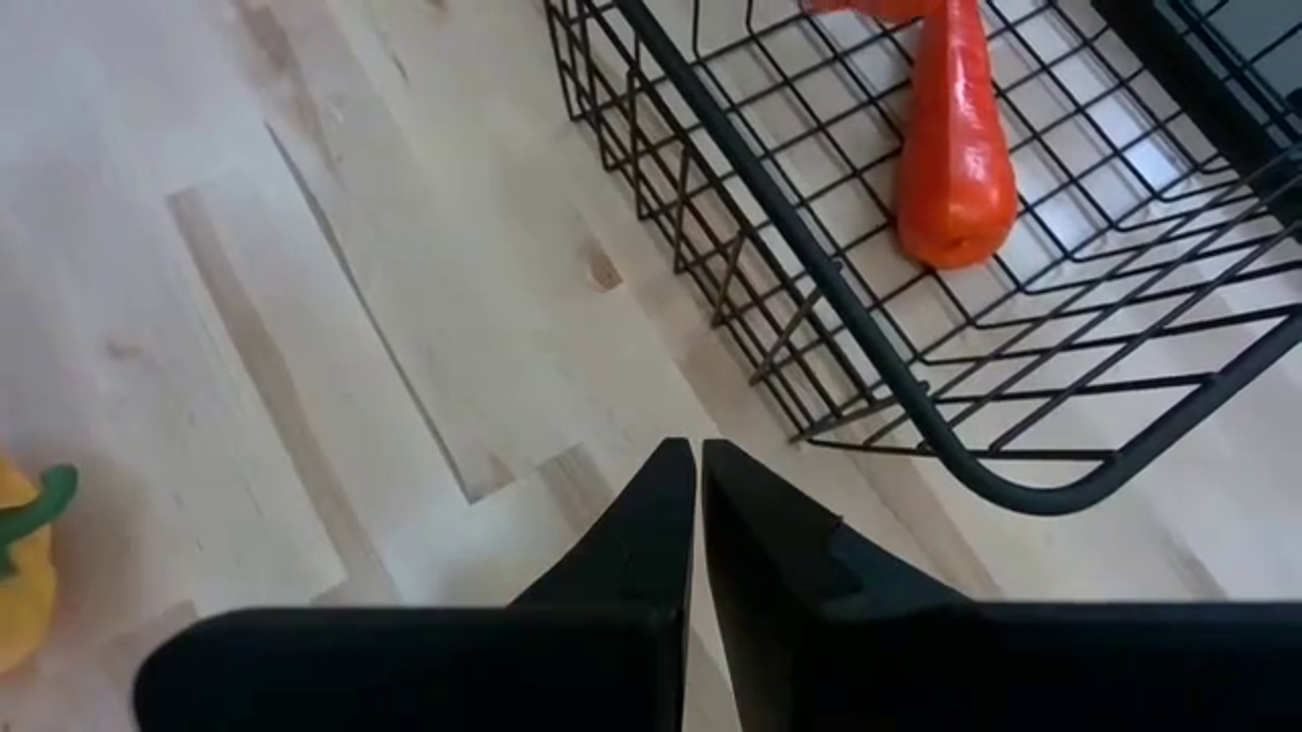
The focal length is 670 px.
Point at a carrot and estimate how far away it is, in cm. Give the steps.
Pixel: (957, 186)
Edges: (906, 134), (1003, 134)
Apparent span = 1003 - 906 = 97 px
True span ≈ 3.4 cm
Depth = focal length * true span / apparent span = 670 * 3.4 / 97 = 23.5 cm
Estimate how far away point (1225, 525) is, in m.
0.253
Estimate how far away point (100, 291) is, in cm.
23.1
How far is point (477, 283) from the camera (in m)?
0.247
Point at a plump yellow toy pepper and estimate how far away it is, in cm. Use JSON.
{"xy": [33, 507], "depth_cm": 18.2}
